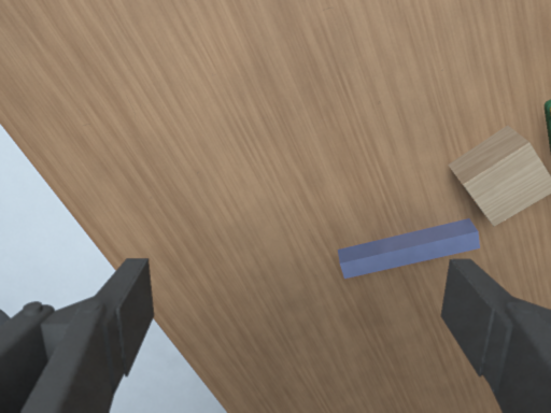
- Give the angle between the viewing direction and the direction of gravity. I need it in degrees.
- About 30°.
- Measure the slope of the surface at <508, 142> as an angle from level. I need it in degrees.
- About 90°.
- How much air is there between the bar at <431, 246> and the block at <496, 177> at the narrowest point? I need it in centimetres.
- About 1.1 cm.
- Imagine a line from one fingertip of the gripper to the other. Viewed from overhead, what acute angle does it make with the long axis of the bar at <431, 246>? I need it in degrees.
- About 18°.
